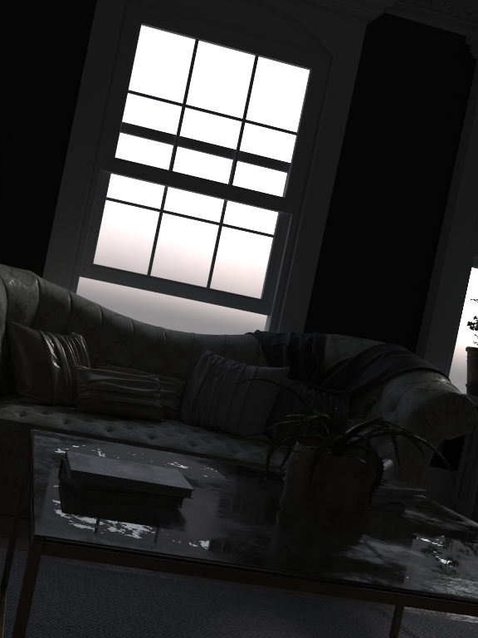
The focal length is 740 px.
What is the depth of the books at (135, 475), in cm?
186.9
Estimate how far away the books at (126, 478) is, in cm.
193.5
